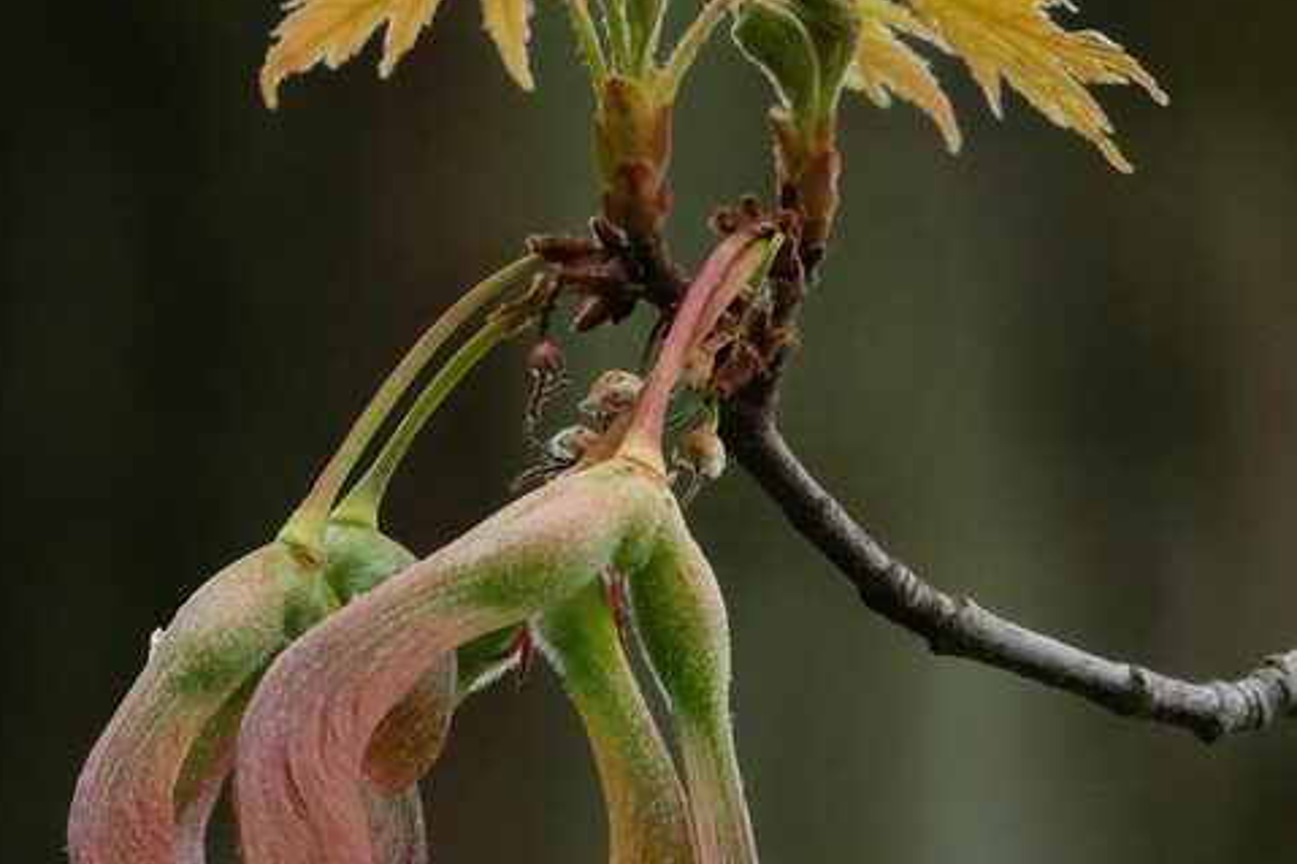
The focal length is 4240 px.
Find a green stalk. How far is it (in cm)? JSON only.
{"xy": [396, 394], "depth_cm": 25.0}
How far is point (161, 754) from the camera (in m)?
0.232
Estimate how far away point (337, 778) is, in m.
0.218
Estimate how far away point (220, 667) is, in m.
0.234
